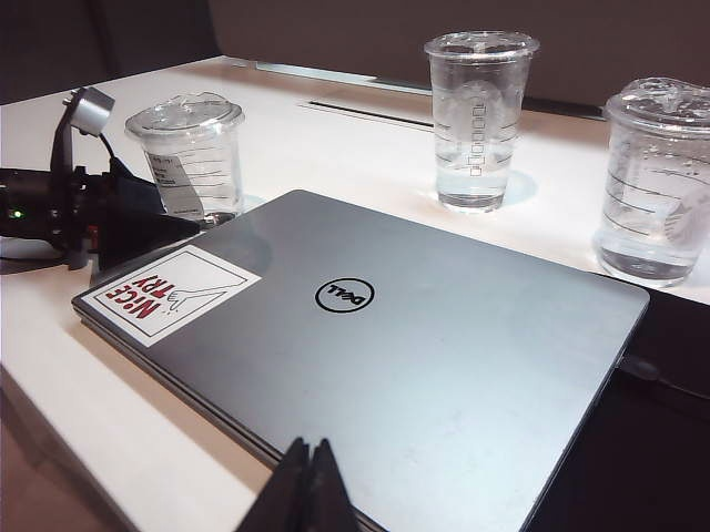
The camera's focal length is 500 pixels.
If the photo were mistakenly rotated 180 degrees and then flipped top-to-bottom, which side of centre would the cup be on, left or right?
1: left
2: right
1: left
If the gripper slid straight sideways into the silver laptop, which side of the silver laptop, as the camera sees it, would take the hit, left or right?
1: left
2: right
1: left
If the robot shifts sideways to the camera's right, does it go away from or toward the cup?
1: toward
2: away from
1: toward
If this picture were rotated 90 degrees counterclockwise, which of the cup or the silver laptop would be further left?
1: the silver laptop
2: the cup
2: the cup
